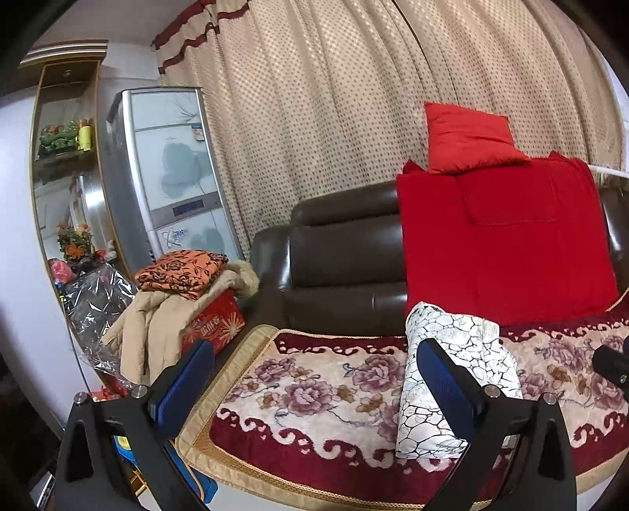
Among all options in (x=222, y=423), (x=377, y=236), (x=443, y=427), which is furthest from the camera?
(x=377, y=236)

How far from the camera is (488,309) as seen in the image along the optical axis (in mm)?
562

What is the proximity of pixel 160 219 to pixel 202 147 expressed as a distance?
47.9cm

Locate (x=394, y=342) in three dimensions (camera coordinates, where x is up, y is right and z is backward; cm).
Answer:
(-20.7, 23.0, -64.5)

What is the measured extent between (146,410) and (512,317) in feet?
2.572

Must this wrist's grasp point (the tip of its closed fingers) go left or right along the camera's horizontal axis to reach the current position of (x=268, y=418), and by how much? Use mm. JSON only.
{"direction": "left", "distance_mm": 105}

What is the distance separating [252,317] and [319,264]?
32.6 centimetres

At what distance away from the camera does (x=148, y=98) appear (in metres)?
0.758

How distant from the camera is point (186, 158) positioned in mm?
1032

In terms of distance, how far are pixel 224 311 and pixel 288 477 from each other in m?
0.548

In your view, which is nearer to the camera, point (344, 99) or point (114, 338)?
point (114, 338)

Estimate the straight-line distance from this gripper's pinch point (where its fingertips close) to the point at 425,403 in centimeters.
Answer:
27.0

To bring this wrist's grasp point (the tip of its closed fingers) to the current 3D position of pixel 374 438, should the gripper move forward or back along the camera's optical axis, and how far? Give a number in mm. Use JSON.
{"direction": "forward", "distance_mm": 233}

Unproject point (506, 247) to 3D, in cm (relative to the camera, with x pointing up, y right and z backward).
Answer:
(7.0, 58.7, -56.2)

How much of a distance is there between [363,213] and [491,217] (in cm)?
47.5

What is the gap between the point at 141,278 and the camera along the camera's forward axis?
60.2 cm

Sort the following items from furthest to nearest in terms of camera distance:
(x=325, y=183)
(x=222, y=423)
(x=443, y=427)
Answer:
(x=325, y=183)
(x=222, y=423)
(x=443, y=427)

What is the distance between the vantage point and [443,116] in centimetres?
71.1

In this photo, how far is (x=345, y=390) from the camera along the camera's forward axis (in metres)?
0.523

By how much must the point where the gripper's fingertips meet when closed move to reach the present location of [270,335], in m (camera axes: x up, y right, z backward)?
(-0.197, -0.152, -0.701)

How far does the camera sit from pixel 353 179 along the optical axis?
3.317 feet

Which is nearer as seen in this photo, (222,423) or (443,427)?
(443,427)

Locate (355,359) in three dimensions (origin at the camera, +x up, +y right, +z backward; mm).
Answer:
(-244, 114, -626)

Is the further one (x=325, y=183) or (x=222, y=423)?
(x=325, y=183)

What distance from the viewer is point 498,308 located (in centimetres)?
54.5

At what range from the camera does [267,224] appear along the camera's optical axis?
4.150 ft

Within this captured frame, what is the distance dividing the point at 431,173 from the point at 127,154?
1.290m
